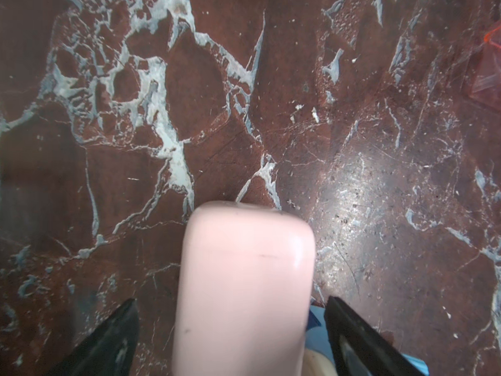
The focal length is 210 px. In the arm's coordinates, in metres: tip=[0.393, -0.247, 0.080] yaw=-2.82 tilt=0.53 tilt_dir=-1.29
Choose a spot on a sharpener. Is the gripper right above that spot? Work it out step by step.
Sharpener: pixel (244, 286)
Spot straight below the gripper: (232, 305)
Offset right in the picture ≈ 0.004 m
Offset up in the picture ≈ 0.015 m
Picture right, in the arm's axes = (cos(yaw), sin(yaw)) = (cos(-2.82), sin(-2.82)) = (-0.949, -0.316)
Picture up, in the arm's axes = (-sin(yaw), cos(yaw)) = (0.316, -0.949)
Move = offset right * picture right + offset up * picture up = 0.004 * (-0.949, -0.316) + 0.015 * (0.316, -0.949) = (0.001, -0.015) m
Target = tip + move = (0.393, -0.247) + (0.001, -0.015) = (0.394, -0.262) m
Length of the move = sqrt(0.001^2 + (-0.015)^2) = 0.015 m
Lined up (within 0.02 m)? 0.015 < 0.02, so yes
